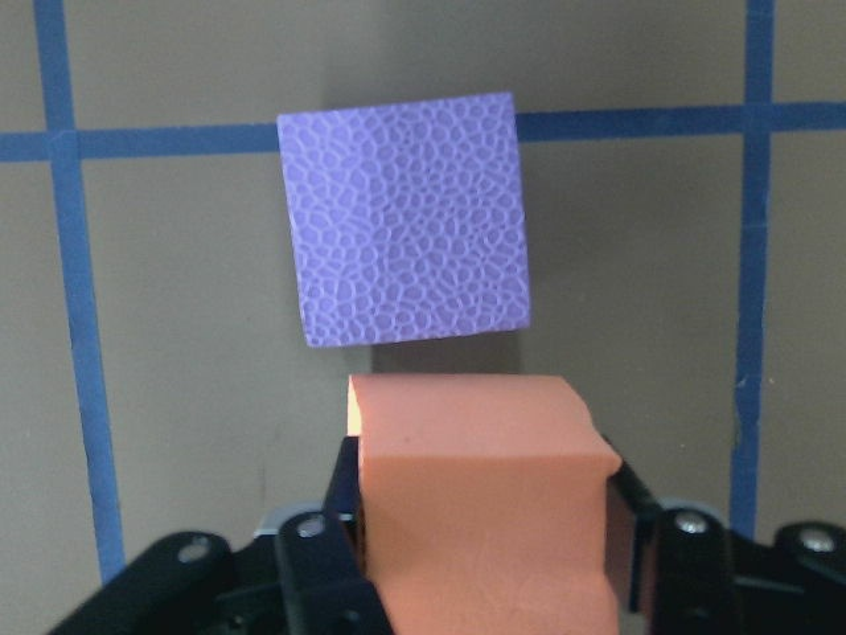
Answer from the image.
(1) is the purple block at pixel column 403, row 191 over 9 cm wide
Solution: no
